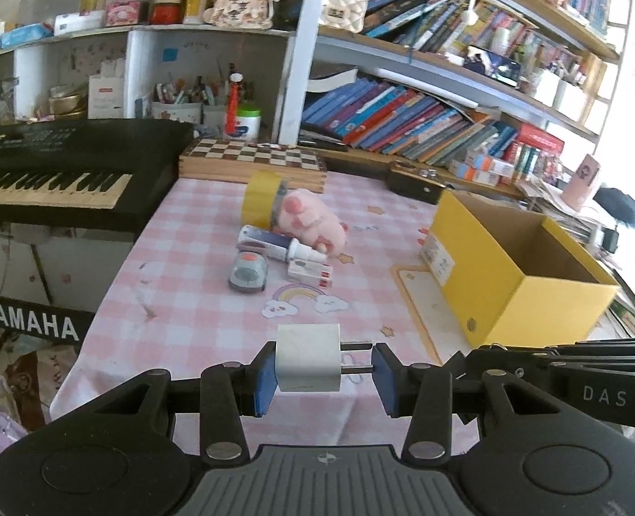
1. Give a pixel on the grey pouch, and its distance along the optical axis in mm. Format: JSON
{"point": null, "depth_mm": null}
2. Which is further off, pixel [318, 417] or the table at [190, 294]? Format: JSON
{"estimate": "table at [190, 294]"}
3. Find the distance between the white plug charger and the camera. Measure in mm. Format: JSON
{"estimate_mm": 135}
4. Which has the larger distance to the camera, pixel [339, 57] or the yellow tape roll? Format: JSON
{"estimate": "pixel [339, 57]"}
